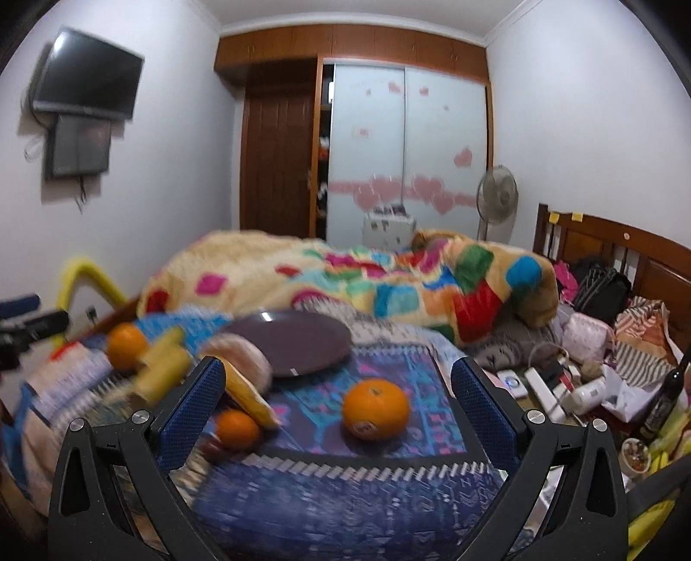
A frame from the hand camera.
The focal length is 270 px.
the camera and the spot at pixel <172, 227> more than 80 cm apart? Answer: Yes
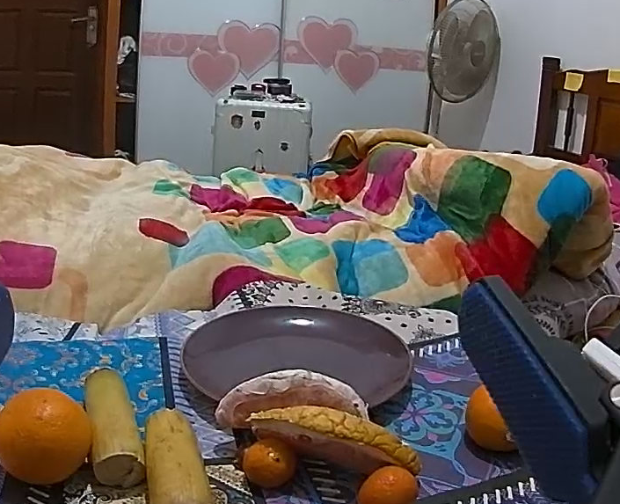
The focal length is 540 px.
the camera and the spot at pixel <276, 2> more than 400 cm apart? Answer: No
